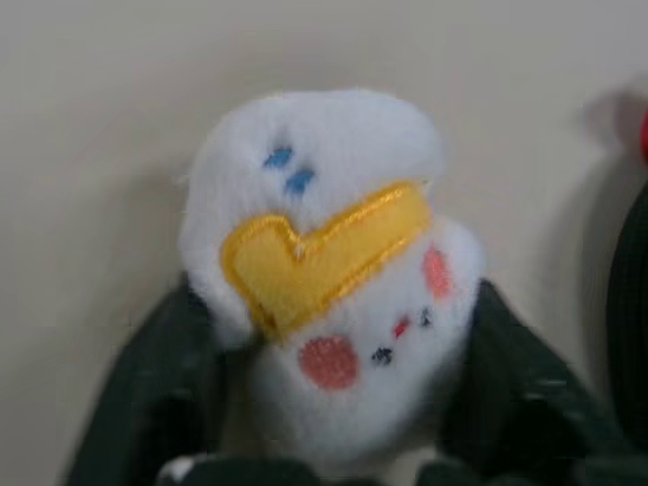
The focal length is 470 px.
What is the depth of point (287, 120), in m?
0.083
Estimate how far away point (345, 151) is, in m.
0.079
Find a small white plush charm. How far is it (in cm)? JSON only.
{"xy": [318, 252], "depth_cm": 7.4}
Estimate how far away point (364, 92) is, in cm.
8.8
